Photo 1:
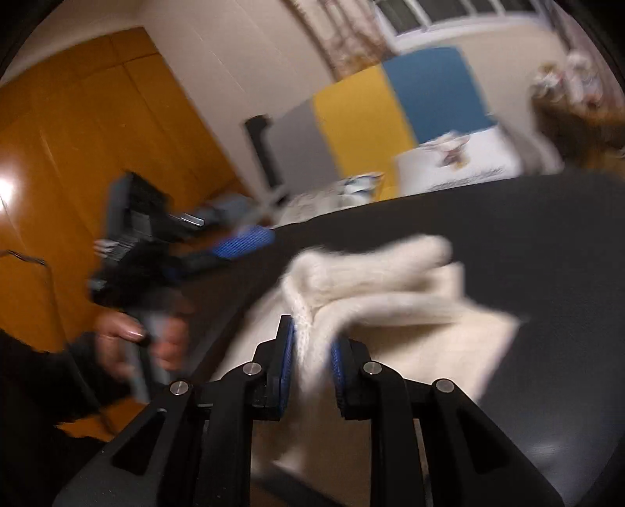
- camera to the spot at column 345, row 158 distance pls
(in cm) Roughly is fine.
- 108 centimetres
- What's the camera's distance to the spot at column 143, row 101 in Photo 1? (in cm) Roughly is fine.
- 108 centimetres
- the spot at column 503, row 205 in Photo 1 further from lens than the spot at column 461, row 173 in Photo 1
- no
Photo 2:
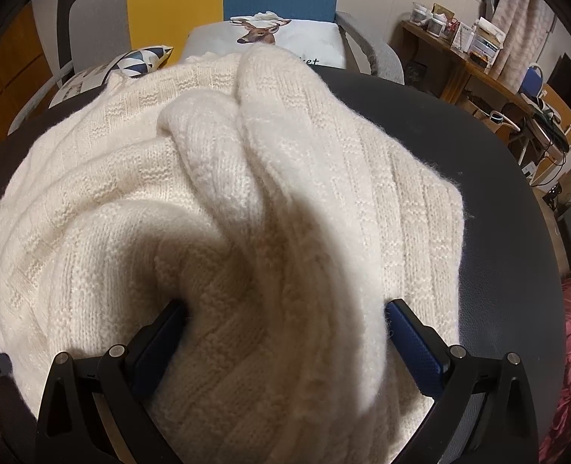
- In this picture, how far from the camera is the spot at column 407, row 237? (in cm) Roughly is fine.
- 11 centimetres
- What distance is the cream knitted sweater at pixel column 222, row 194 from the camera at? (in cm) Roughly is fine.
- 10 centimetres
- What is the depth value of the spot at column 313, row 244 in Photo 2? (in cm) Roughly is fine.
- 9 centimetres
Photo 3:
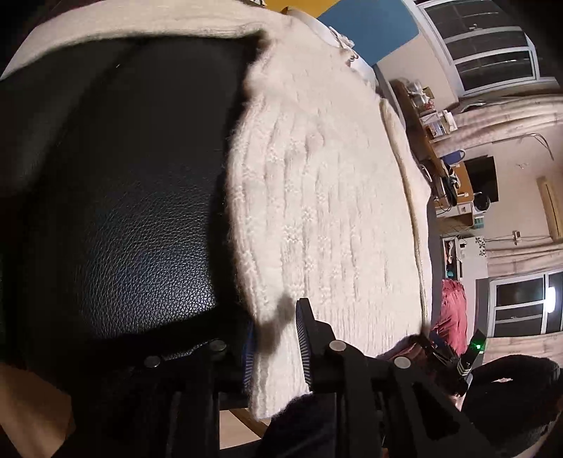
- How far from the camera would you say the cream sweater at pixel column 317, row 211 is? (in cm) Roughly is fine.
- 16 centimetres
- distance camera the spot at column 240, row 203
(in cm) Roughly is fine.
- 13 centimetres
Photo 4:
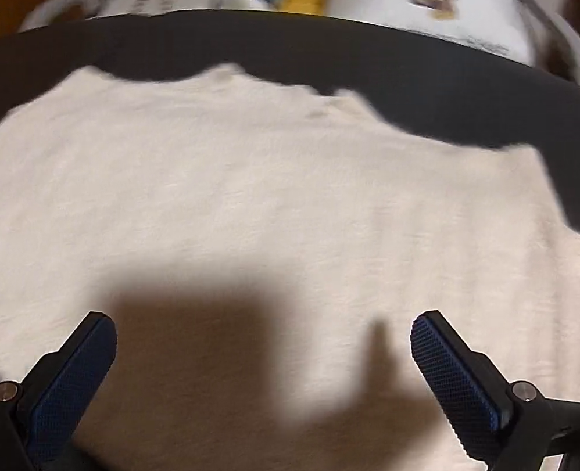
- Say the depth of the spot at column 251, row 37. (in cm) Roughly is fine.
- 37 centimetres
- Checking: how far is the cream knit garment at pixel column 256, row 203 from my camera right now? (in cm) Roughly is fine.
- 19 centimetres
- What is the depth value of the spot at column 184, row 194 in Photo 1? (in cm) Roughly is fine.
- 138 centimetres
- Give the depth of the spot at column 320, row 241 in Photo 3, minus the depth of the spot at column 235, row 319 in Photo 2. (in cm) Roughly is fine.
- 7 centimetres
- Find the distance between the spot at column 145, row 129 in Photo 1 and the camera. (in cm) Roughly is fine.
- 113 centimetres
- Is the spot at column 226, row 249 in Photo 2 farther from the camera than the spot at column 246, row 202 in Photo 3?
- no
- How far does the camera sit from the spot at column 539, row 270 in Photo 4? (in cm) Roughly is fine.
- 16 centimetres
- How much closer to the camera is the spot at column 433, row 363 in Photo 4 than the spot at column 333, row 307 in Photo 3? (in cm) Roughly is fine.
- 7 centimetres
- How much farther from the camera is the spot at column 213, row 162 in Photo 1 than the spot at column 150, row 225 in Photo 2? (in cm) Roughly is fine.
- 147 centimetres
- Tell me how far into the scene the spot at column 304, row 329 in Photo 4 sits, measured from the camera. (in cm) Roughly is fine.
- 16 centimetres
